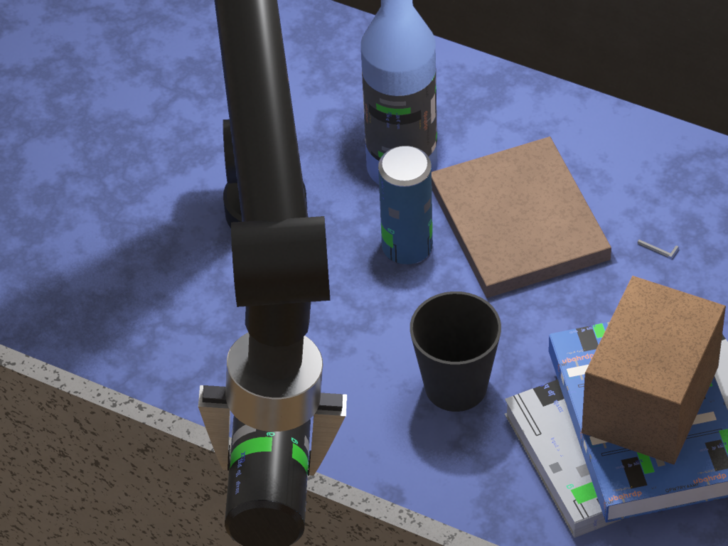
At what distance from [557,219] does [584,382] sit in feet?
0.78

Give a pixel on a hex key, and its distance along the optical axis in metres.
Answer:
(658, 249), 2.708 metres

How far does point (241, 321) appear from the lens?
2.67m

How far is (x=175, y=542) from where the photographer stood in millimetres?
2465

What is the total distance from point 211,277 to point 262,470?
58.2cm

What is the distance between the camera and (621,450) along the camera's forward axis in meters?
2.49

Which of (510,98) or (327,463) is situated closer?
(327,463)

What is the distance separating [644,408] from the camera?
243.2 centimetres

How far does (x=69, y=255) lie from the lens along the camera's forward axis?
273.5 cm

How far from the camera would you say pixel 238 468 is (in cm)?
216.9

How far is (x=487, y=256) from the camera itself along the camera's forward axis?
8.820 feet

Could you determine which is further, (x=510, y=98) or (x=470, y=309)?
(x=510, y=98)

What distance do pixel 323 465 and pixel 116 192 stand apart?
16.52 inches

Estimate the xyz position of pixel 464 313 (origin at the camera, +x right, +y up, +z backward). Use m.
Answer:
(0.099, -0.040, -2.580)

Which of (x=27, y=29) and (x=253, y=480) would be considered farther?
(x=27, y=29)

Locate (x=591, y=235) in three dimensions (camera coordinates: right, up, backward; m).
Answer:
(0.235, 0.039, -2.701)

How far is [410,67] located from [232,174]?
8.35 inches

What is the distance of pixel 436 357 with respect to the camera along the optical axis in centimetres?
261.6
